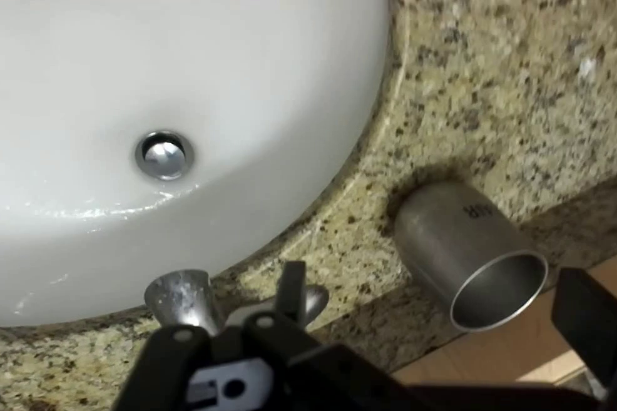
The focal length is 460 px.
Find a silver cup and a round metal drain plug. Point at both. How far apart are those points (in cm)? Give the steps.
Silver cup: at (474, 261), depth ≈ 30.5 cm
Round metal drain plug: at (165, 155), depth ≈ 44.6 cm
Gap across the image ≈ 27.8 cm
Depth gap = 44.6 - 30.5 = 14.1 cm
Distance = √(gap across the image² + depth gap²) = √(27.8² + 14.1²) = 31.2 cm
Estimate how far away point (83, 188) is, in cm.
43.1
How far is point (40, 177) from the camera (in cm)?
40.9
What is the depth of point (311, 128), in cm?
44.1
